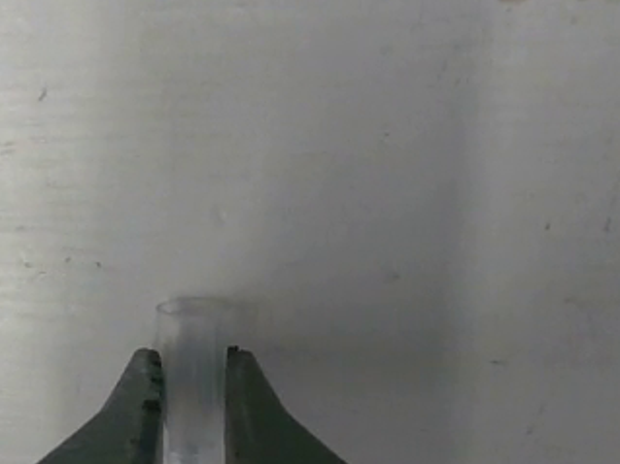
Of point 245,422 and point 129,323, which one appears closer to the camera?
point 245,422

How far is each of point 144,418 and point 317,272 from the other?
0.054 metres

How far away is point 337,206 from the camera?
0.479 ft

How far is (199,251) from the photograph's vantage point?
0.145 meters

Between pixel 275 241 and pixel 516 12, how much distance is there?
2.33 inches

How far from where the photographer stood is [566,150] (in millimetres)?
147

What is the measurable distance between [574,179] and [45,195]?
9.9 cm

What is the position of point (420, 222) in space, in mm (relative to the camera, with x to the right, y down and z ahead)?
(20, -2, 148)

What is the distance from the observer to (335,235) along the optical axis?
14.7 centimetres

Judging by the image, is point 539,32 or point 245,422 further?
point 539,32

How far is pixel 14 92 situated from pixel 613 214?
114mm

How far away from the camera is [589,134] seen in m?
0.147

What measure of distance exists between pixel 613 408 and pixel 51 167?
4.72 inches

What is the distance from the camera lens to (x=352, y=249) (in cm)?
14.7

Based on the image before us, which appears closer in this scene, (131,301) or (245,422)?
(245,422)

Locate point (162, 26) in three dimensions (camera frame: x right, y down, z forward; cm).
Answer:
(-2.7, -3.8, 13.8)

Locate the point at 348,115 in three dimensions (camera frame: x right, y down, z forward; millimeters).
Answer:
(7, -21, 143)

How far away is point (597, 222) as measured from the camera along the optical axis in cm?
15.0

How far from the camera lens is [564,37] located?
14.4cm

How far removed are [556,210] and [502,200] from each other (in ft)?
0.034

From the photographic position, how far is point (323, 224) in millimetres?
146
